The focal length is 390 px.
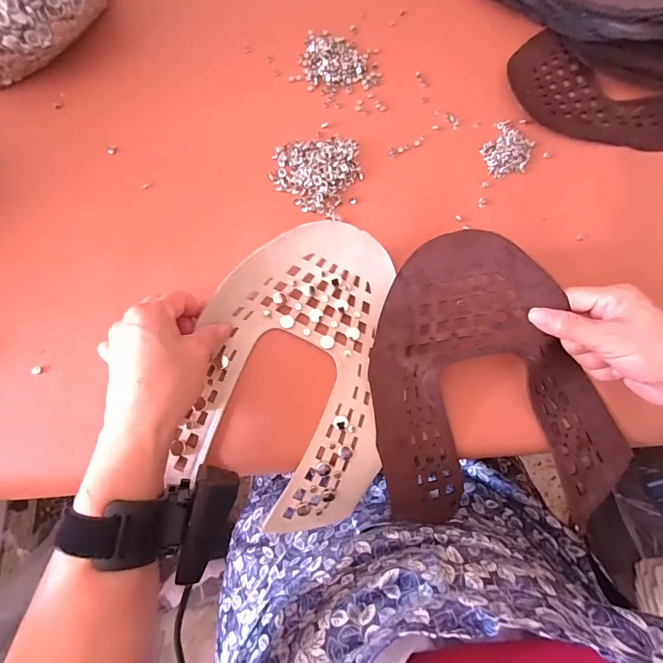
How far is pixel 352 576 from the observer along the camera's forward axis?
28.0 centimetres

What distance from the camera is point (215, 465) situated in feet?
0.983

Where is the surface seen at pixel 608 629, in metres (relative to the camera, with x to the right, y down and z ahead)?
(0.117, 0.126, 0.164)

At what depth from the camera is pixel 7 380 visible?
31.8 centimetres

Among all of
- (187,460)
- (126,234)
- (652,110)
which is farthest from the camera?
(652,110)

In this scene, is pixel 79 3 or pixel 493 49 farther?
pixel 493 49

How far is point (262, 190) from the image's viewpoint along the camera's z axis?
1.214ft

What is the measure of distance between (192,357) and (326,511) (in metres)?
0.166

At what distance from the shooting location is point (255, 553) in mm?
399

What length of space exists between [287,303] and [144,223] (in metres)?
0.156

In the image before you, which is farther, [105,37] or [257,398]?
[105,37]

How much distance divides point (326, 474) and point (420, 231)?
233 millimetres

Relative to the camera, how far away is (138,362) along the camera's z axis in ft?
0.805

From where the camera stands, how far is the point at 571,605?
0.566ft

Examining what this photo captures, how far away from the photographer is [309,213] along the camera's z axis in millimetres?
365

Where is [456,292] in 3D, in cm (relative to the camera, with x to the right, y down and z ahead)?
(10.3, -3.3, 32.2)

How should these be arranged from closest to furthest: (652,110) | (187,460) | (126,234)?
(187,460) < (126,234) < (652,110)

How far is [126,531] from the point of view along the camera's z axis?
0.711 ft

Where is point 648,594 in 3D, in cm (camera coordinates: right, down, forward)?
(63.2, 52.5, 77.6)

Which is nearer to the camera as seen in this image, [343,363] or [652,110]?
[343,363]

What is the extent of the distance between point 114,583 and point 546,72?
58.1cm

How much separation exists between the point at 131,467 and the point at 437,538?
234 millimetres

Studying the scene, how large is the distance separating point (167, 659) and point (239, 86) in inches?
40.90
